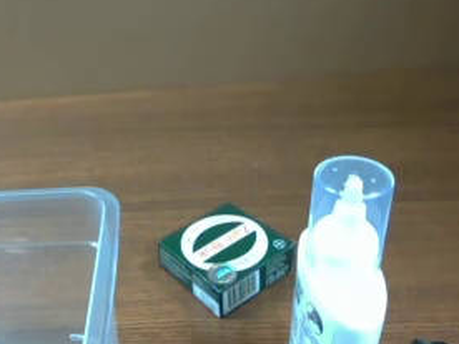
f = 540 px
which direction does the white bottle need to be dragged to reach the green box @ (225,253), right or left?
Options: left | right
left
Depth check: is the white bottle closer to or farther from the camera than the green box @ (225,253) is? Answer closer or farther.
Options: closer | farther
closer
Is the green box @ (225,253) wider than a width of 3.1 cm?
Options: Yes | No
Yes
